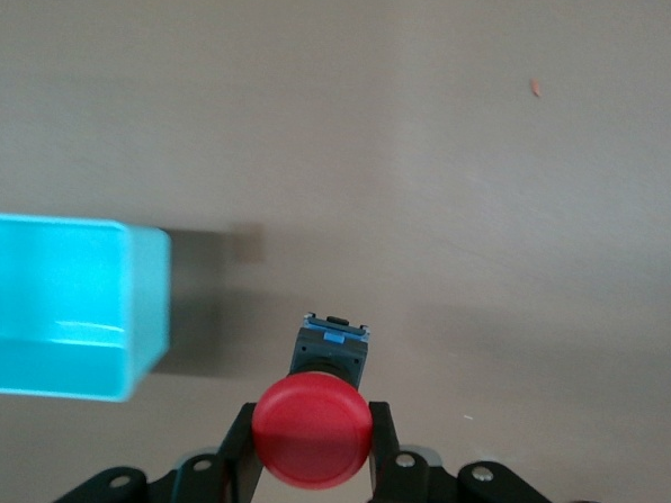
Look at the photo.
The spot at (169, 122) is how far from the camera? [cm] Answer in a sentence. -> The estimated depth of the spot at (169, 122) from the camera is 31.4 centimeters.
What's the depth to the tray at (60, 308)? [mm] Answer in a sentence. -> The tray at (60, 308) is at a depth of 330 millimeters.
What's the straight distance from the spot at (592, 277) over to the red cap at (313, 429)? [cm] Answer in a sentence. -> Taking depth into account, the spot at (592, 277) and the red cap at (313, 429) are 26.5 centimeters apart.
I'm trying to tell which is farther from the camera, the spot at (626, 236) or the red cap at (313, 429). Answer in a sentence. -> Of the spot at (626, 236) and the red cap at (313, 429), the one farther from the camera is the spot at (626, 236).
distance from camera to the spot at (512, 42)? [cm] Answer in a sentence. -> Seen from the camera, the spot at (512, 42) lies at a depth of 30.1 centimeters.
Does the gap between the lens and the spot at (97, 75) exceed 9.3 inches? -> Yes
